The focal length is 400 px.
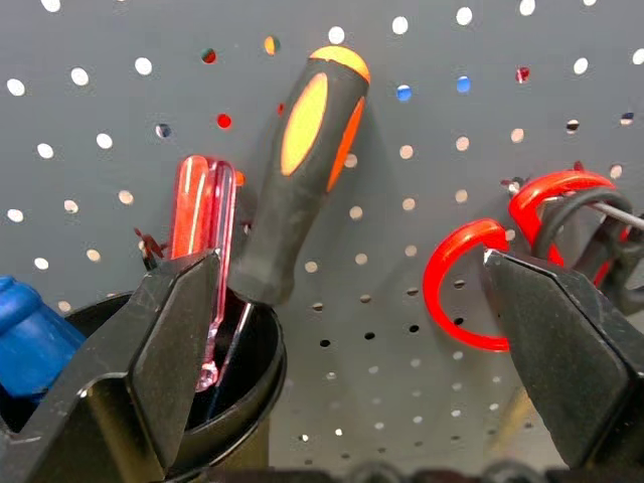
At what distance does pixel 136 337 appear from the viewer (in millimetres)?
66

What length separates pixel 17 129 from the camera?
0.518ft

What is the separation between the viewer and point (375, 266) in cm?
19.4

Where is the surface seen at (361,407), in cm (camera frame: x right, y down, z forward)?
(2.4, 10.0, 24.1)

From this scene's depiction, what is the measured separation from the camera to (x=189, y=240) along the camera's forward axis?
14.6 cm

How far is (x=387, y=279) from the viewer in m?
0.199

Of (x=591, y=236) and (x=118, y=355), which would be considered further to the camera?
(x=591, y=236)

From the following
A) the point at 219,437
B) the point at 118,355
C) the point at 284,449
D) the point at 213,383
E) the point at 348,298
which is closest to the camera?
the point at 118,355

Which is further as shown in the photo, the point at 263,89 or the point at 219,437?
the point at 263,89

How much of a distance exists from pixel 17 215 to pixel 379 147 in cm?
16.1

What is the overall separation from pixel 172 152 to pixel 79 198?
4.8 cm

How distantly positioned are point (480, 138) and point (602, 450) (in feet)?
0.433

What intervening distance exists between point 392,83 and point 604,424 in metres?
0.133

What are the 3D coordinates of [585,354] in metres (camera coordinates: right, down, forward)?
(0.047, 0.020, 0.069)

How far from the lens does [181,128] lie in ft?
0.530

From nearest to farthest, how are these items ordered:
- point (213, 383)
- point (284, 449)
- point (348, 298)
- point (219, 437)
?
point (219, 437), point (213, 383), point (348, 298), point (284, 449)

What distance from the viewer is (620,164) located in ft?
0.593

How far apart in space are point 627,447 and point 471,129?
0.436 feet

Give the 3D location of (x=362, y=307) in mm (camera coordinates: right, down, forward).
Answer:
(21, 33, 206)

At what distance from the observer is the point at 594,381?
0.220 ft

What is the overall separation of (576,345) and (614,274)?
0.445 feet

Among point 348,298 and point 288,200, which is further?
point 348,298

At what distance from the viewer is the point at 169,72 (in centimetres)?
15.3
